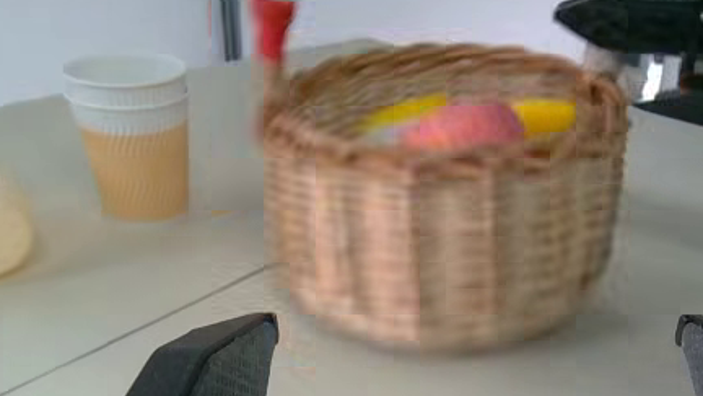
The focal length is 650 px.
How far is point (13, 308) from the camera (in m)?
0.34
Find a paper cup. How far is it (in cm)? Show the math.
Location: (132, 134)
Edge pixels: (126, 56), (126, 219)
Size in pixels = 219 − 56 = 163 px
Physical size ≈ 10.6 cm
Depth = focal length × physical size ÷ size in pixels = 650 × 10.6 ÷ 163 = 42.3 cm
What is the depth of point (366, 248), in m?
0.28
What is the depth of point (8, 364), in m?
0.30
